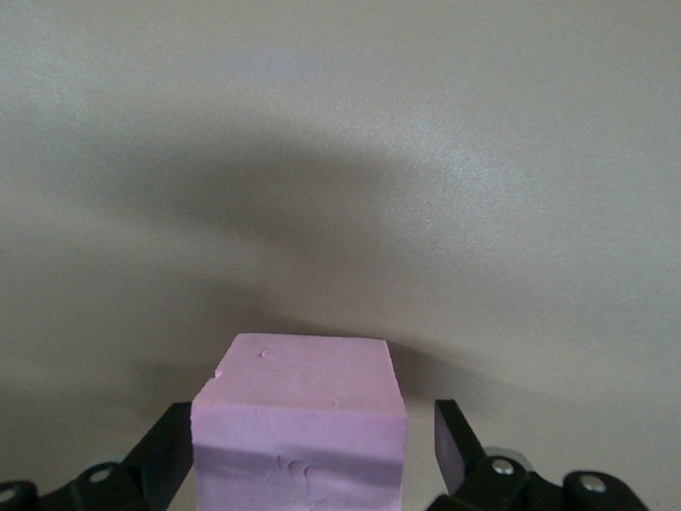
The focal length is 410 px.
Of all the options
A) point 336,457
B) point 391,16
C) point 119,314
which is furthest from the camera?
point 119,314

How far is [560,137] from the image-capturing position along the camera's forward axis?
0.521 ft

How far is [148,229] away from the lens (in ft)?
0.546

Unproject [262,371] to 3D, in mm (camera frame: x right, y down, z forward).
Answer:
(-28, 39, 142)

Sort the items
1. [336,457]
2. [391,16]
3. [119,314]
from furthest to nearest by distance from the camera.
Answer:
[119,314] → [391,16] → [336,457]

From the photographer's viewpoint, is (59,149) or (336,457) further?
(59,149)

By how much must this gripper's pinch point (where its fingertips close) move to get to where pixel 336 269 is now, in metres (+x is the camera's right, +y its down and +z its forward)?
(0.008, -0.055, 0.005)

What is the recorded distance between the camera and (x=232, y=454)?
121mm

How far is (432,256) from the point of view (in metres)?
0.168

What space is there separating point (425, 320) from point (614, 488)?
8.8cm

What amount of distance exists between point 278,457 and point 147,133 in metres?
0.128

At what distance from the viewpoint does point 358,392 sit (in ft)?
0.432

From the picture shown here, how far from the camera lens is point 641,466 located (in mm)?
184

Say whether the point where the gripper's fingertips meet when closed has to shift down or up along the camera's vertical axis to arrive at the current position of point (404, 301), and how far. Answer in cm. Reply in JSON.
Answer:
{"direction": "up", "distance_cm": 4.1}

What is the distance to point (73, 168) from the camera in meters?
0.162

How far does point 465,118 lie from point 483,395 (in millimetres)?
116

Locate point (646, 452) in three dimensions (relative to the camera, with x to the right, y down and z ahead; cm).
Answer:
(13.6, 8.8, 18.3)

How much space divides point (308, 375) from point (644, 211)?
147mm

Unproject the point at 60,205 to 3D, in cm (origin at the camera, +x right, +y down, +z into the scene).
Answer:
(-11.4, -2.1, 16.5)

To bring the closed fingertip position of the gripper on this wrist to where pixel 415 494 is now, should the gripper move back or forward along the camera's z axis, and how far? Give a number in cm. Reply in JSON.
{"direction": "forward", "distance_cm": 2.4}

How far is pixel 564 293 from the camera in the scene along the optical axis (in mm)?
170

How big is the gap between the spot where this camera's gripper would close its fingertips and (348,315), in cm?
3.9

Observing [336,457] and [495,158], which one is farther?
[495,158]

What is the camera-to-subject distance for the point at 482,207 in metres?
0.164

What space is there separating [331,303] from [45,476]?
155 mm

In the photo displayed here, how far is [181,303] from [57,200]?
6.4cm
